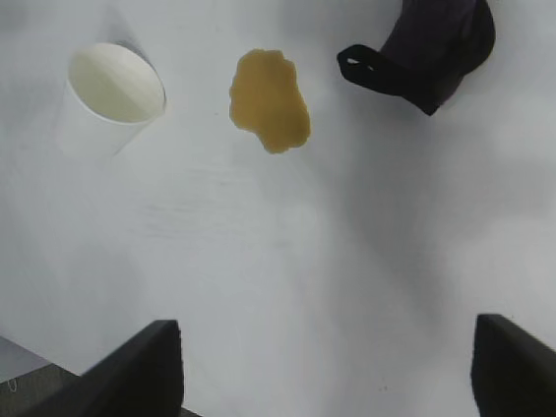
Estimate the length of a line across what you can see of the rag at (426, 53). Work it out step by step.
Real size ≈ 4.4 cm
Endpoints: (398, 19), (456, 89)
Apparent size = √((456 − 398)² + (89 − 19)²) = 91 px
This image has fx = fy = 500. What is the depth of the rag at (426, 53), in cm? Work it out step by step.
Distance from the camera = focal length × real size / apparent size = 500 × 4.4 / 91 = 24.2 cm
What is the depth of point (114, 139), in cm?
42.3
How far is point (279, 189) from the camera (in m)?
0.350
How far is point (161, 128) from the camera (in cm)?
40.4
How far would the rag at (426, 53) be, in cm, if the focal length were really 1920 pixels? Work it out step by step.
Distance from the camera = focal length × real size / apparent size = 1920 × 4.4 / 91 = 92.8 cm
